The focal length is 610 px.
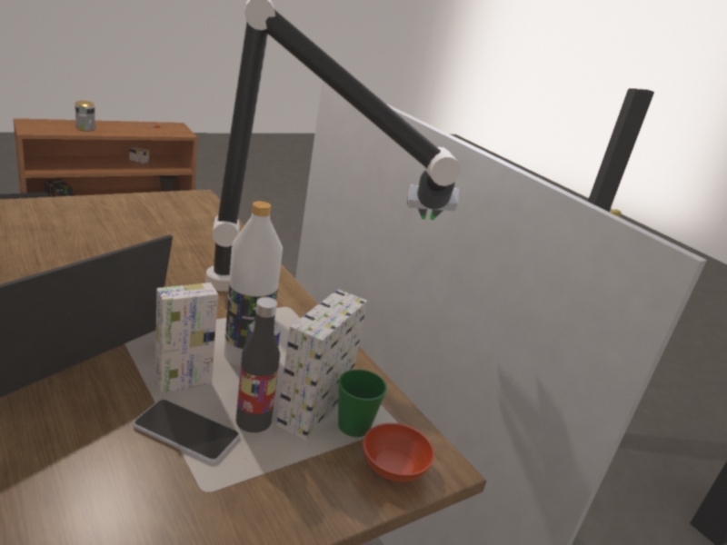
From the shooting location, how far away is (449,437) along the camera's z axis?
162.2 cm

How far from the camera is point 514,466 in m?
1.43

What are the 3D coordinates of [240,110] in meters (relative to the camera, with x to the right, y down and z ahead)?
(-0.242, -0.319, 1.205)

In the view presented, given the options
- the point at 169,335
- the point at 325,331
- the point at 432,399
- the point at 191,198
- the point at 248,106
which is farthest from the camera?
the point at 191,198

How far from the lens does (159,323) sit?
1.00m

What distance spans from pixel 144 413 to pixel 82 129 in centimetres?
192.5

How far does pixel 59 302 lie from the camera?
96.4cm

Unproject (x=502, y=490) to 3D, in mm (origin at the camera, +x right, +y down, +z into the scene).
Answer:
(336, 526, 1475)

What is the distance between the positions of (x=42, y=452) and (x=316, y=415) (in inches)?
16.11

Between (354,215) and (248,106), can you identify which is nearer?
(248,106)

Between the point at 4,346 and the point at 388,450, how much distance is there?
617 mm

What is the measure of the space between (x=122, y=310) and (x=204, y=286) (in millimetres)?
185

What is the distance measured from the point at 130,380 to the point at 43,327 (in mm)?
173

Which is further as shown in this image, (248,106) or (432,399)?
(432,399)

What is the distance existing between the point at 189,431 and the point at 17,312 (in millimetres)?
311

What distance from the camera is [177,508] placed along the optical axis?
848 millimetres

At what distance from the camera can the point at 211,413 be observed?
1.02 meters

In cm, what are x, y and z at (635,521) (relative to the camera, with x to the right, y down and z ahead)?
(99.5, 91.2, 224.1)

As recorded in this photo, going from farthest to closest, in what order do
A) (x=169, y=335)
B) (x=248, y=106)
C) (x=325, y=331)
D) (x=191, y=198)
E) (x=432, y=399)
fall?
1. (x=191, y=198)
2. (x=432, y=399)
3. (x=248, y=106)
4. (x=169, y=335)
5. (x=325, y=331)

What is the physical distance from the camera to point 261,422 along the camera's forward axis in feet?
3.26

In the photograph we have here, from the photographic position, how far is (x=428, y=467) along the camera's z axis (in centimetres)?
94.4

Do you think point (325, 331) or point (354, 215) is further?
point (354, 215)

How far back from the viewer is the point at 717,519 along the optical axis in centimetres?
218.4
